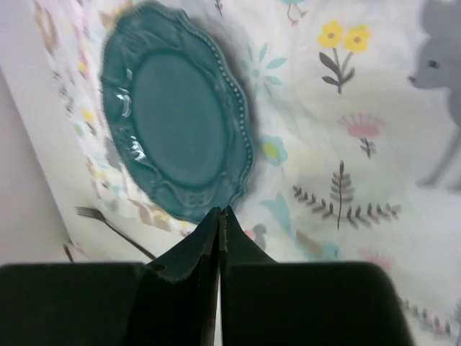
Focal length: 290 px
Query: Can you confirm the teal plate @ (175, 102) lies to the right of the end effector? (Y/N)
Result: N.
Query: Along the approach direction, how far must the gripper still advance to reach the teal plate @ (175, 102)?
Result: 14.2 centimetres.
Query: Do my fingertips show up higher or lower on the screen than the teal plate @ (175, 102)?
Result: Lower.
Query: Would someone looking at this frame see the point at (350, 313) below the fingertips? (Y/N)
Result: Y.
